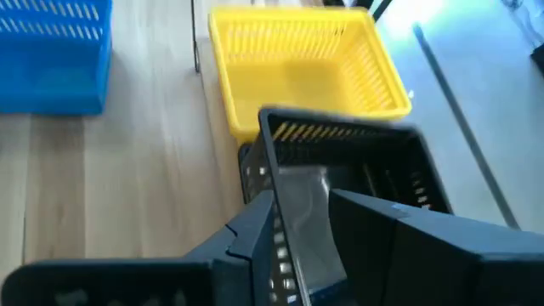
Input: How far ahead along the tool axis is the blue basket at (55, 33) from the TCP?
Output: 211 mm
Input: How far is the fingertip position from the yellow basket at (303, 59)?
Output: 286 mm
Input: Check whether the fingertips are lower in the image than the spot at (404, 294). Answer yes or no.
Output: no
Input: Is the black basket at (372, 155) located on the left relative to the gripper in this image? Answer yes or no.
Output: no
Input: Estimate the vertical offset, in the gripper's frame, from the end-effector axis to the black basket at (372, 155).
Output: 60 mm down
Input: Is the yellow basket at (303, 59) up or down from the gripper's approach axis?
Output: up
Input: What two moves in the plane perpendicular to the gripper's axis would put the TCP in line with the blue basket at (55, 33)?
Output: 241 mm left / 73 mm up
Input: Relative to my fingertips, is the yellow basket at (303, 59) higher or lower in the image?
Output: higher
